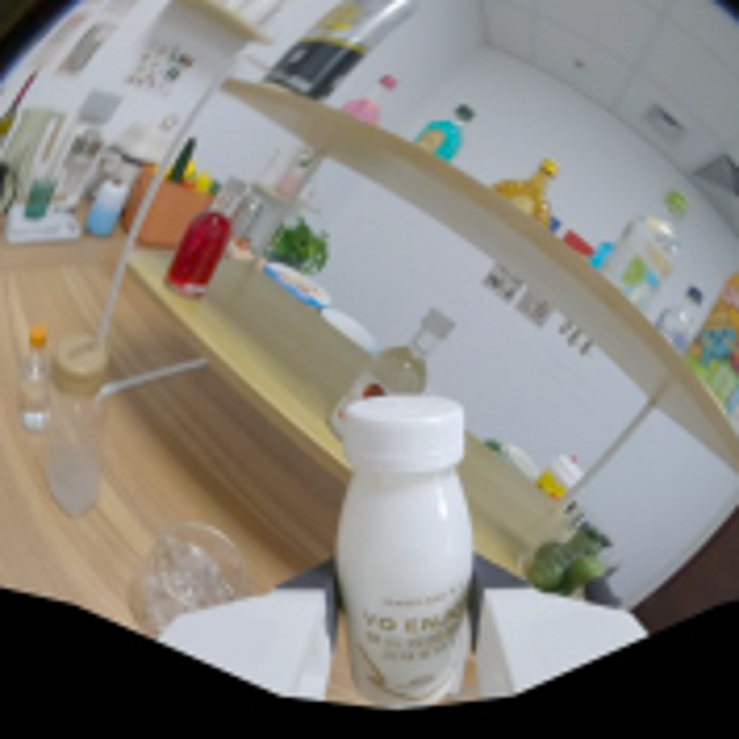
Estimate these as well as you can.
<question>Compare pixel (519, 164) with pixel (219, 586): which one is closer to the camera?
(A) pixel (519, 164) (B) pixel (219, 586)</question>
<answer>B</answer>
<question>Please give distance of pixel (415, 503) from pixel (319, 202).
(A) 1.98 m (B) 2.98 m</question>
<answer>A</answer>
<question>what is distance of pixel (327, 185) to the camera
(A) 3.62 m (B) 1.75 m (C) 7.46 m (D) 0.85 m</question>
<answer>B</answer>
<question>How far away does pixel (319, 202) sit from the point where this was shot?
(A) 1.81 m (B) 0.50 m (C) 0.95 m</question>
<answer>A</answer>
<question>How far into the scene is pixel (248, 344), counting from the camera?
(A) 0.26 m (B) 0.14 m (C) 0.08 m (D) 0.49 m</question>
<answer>A</answer>
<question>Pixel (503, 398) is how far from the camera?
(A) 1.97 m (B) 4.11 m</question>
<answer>A</answer>
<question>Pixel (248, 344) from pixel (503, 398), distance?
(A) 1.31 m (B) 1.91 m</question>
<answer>B</answer>
